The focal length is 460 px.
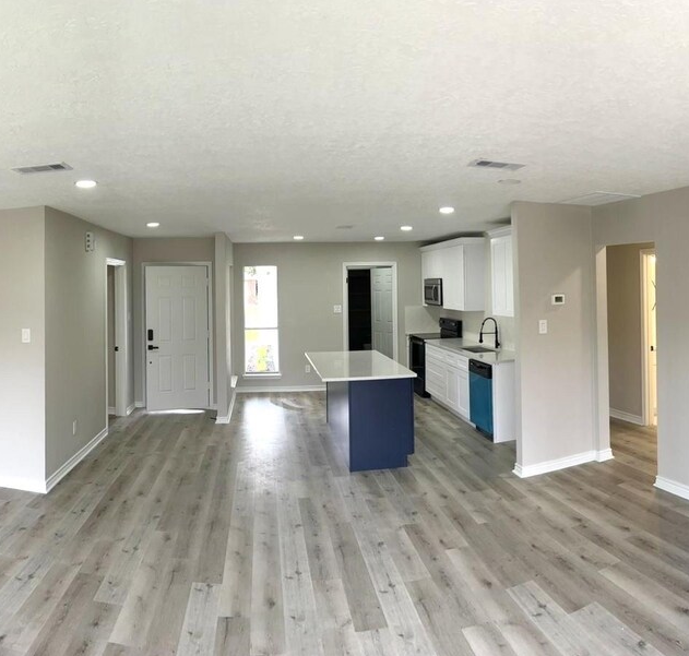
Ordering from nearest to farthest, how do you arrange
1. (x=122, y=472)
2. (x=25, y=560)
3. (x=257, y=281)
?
(x=25, y=560) < (x=122, y=472) < (x=257, y=281)

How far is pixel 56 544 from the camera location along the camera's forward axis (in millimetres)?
2906

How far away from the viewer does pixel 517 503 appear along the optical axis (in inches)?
134

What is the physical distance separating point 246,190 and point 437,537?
273 cm

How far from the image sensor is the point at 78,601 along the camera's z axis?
2.34 metres

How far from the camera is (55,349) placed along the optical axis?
3915 millimetres

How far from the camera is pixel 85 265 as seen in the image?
4.58 m

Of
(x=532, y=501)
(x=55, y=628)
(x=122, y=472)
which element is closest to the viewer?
(x=55, y=628)

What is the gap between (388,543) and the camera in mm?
2887

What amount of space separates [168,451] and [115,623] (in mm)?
2588

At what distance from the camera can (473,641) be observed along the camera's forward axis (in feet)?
6.69

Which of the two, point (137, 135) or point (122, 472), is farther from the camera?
point (122, 472)

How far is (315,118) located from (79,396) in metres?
3.77

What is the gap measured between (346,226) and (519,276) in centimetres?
216

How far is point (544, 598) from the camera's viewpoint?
2323 mm

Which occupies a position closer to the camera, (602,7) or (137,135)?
(602,7)

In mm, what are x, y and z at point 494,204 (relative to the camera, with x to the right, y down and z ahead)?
(1329, -1096, 4084)

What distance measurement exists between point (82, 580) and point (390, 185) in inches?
122

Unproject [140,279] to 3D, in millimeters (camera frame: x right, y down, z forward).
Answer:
(-2771, -652, 6231)

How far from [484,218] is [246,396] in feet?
14.2

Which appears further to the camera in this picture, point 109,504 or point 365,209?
point 365,209

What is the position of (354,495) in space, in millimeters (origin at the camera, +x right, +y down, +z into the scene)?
(77, 1311, 3604)

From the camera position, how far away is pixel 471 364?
509cm
